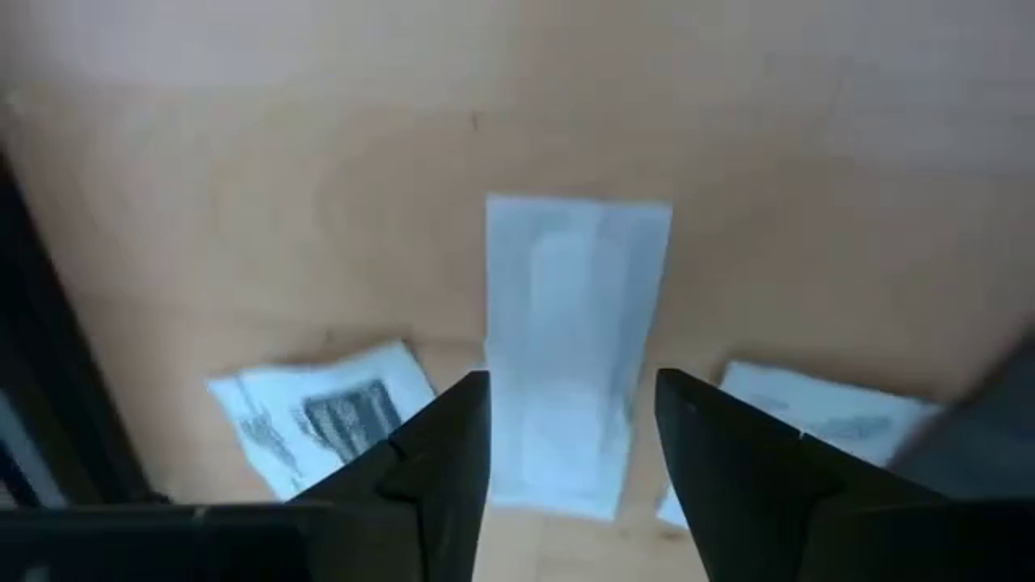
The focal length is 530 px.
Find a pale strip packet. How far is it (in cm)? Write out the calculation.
Pixel: (576, 350)
Edges: (486, 352), (643, 362)
Apparent size = √((643 − 486)² + (362 − 352)²) = 157 px
True size ≈ 3.4 cm
Depth = focal length × true size / apparent size = 530 × 3.4 / 157 = 11.5 cm
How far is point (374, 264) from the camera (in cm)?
10.7
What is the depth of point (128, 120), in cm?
9.4
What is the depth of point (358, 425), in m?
0.126
